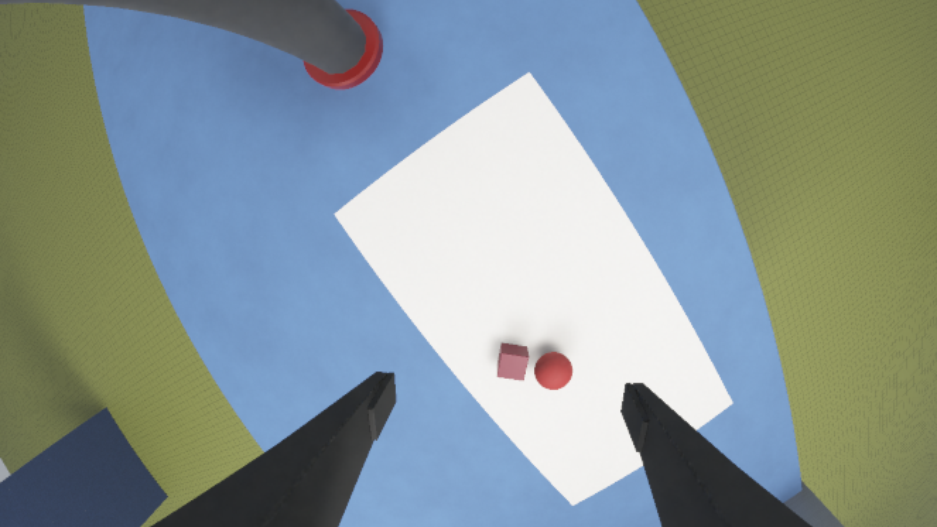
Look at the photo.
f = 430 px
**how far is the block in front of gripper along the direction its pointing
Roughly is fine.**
Roughly 280 mm

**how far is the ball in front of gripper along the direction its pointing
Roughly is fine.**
Roughly 272 mm

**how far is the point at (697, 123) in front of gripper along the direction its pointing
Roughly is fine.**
Roughly 327 mm

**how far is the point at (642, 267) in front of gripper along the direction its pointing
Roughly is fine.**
Roughly 320 mm

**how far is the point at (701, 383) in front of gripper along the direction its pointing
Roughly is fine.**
Roughly 321 mm

